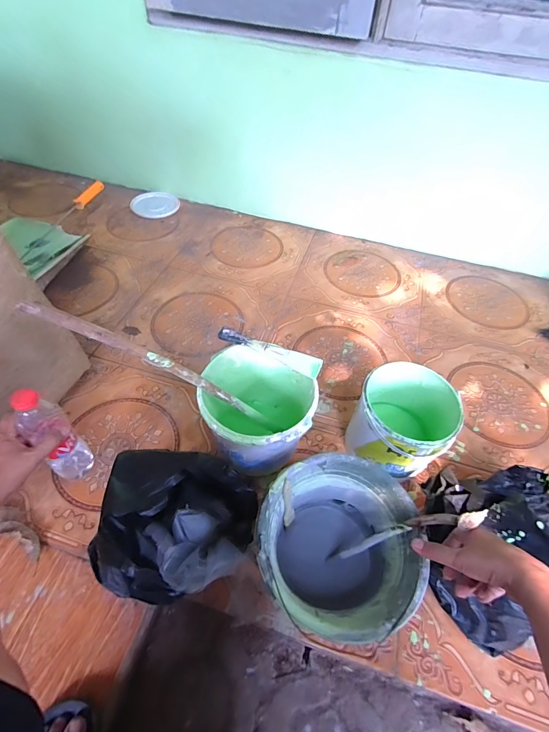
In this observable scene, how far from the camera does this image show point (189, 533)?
582 mm

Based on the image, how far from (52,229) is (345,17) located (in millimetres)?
1008

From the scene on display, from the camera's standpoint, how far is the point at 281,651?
594 millimetres

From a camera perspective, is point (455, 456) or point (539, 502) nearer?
point (539, 502)

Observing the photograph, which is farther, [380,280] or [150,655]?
[380,280]

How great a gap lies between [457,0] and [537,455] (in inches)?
42.38

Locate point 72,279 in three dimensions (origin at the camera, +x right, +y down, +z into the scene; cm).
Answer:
(-60.7, -26.0, 108.8)

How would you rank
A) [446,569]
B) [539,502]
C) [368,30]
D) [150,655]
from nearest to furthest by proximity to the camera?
[446,569] → [150,655] → [539,502] → [368,30]

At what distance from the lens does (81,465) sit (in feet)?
2.17

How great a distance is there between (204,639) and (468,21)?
143.6 cm

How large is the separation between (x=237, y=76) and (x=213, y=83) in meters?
0.11

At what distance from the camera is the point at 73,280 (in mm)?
1089

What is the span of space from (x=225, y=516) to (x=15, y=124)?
181.4 centimetres

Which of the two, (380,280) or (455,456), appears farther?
(380,280)

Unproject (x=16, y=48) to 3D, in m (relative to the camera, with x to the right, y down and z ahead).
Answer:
(-0.983, -1.206, 1.376)

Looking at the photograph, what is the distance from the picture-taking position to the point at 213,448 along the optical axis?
2.551 ft

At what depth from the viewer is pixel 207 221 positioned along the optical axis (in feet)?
4.35

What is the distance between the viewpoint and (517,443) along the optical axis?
823 millimetres

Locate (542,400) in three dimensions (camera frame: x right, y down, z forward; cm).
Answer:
(66.9, 8.7, 90.4)

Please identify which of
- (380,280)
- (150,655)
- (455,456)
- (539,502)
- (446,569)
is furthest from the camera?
(380,280)

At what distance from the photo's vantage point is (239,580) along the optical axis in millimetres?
614

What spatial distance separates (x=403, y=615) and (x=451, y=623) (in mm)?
207

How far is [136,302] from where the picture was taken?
40.84 inches
